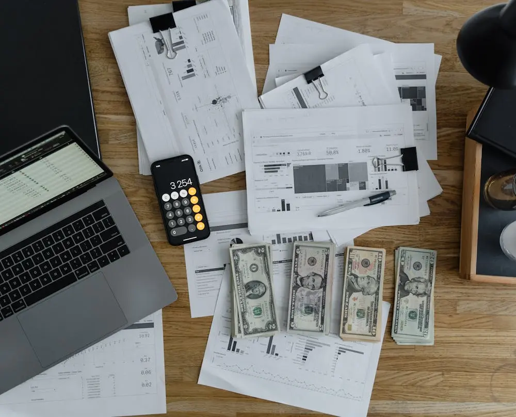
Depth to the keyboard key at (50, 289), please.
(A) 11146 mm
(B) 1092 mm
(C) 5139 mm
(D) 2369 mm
(B) 1092 mm
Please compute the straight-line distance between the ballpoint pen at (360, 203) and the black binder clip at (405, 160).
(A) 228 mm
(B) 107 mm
(B) 107 mm
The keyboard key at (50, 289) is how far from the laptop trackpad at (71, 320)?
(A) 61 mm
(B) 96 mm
(A) 61 mm
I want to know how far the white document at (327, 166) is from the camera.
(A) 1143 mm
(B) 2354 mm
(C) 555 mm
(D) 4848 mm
(A) 1143 mm
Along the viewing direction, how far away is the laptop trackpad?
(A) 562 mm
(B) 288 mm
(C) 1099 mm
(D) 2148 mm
(C) 1099 mm
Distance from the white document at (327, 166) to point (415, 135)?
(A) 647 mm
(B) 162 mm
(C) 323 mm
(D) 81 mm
(B) 162 mm
